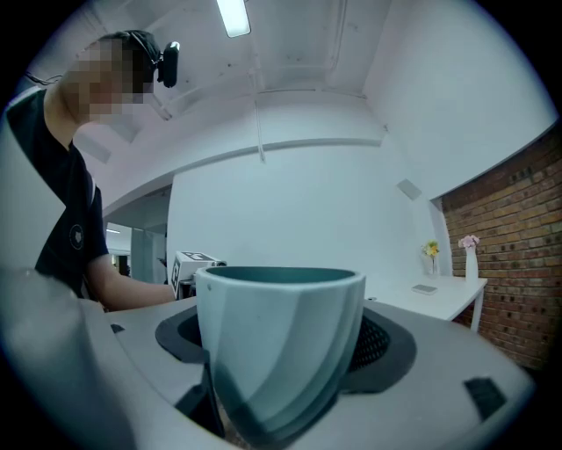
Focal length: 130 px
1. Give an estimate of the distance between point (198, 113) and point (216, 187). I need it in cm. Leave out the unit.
114.4
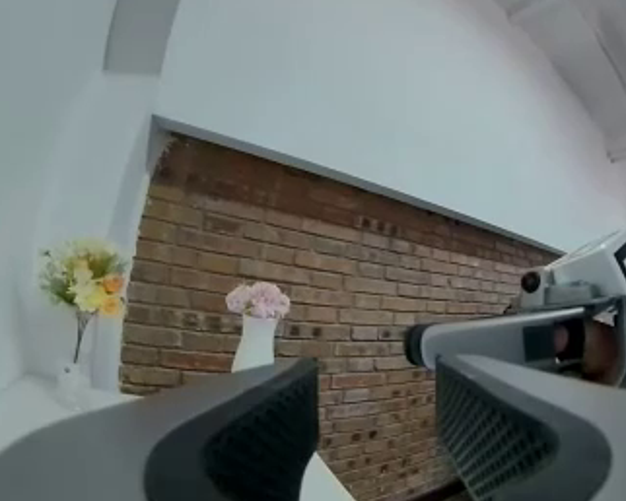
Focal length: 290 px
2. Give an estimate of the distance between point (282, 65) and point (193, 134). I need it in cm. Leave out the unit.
33.7
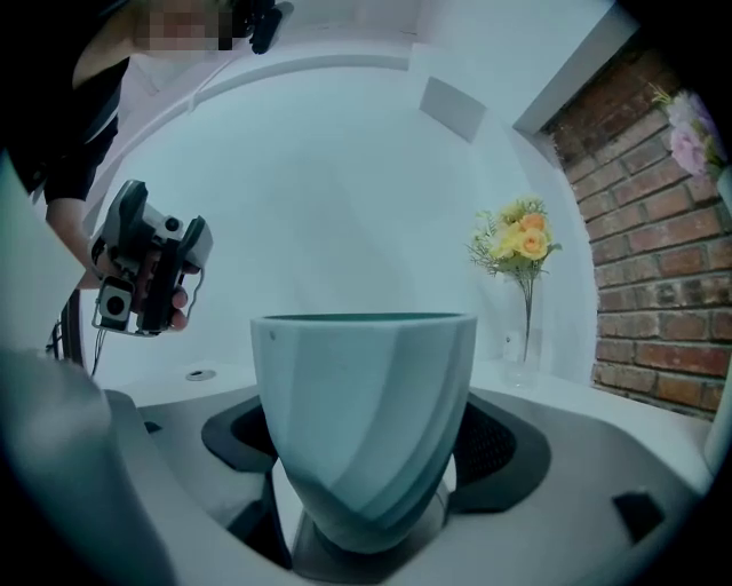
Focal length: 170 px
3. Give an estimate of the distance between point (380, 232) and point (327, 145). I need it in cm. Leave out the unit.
31.7
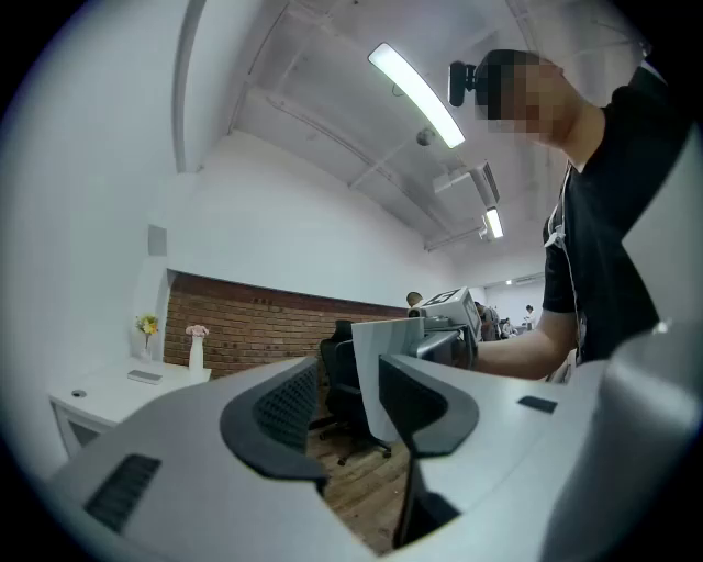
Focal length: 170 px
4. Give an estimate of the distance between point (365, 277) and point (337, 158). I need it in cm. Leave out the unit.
146.1
